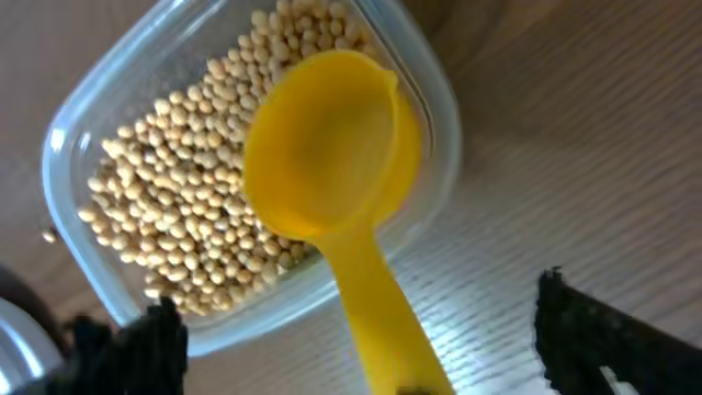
What lateral correction lines the TCP up with the yellow scoop? Answer: 0.6 centimetres left
Find the gripper-frame vertical offset from the pointing axis to the yellow scoop. Answer: 2.7 centimetres up
Tell me the along-axis distance from the gripper's tips to the yellow scoop. Answer: 5.4 centimetres
